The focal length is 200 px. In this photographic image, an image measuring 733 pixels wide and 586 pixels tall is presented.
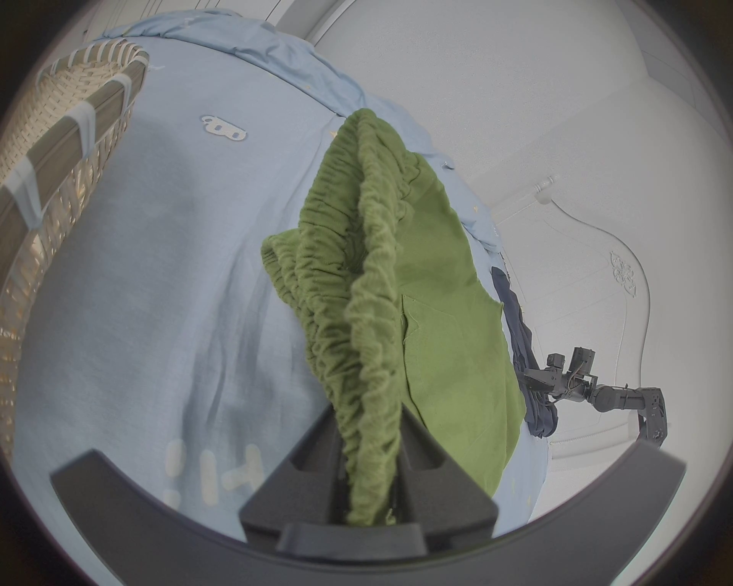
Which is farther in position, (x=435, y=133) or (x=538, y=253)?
(x=435, y=133)

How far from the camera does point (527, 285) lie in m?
0.849

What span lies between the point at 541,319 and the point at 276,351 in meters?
1.099

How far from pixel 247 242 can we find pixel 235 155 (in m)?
0.092

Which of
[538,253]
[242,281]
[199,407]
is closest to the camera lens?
[199,407]

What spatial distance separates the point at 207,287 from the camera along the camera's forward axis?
8.4 cm

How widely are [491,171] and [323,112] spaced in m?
1.626

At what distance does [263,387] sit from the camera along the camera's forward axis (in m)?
0.086

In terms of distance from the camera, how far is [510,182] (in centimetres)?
110.8

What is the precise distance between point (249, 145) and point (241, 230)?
0.103 meters

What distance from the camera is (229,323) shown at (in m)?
0.087

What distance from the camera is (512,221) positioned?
99.2 centimetres

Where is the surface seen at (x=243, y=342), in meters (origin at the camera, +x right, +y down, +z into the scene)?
(-0.061, 0.025, 0.088)

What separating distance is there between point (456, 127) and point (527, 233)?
88.7cm

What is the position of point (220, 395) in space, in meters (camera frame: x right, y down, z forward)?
(-0.065, 0.046, 0.071)

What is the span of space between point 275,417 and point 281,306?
0.061 m

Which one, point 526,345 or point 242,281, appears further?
point 526,345

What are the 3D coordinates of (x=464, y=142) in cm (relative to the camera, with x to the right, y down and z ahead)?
(72.7, -111.5, 115.6)

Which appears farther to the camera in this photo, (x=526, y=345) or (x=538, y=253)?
(x=538, y=253)

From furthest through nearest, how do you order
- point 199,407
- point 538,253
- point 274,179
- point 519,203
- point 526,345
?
point 519,203 > point 538,253 > point 526,345 > point 274,179 > point 199,407

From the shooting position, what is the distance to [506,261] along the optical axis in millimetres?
981

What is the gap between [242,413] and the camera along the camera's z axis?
2.92 inches

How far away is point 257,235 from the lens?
0.115 m
